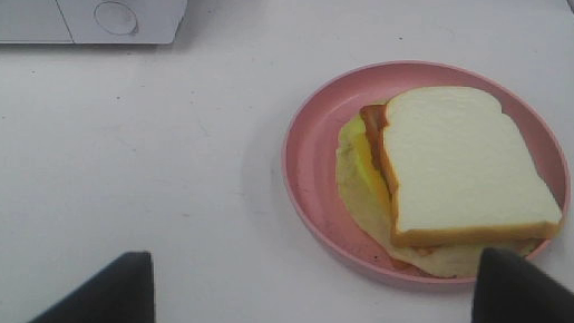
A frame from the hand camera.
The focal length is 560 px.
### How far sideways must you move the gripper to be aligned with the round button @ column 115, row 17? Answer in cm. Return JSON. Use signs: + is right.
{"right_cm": -16.8}

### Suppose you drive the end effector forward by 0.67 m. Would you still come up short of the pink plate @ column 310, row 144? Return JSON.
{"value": false}

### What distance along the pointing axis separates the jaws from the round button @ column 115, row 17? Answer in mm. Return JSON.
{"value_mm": 408}

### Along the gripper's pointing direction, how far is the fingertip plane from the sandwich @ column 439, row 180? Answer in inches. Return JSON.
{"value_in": 9.5}

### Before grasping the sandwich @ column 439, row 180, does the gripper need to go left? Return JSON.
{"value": false}

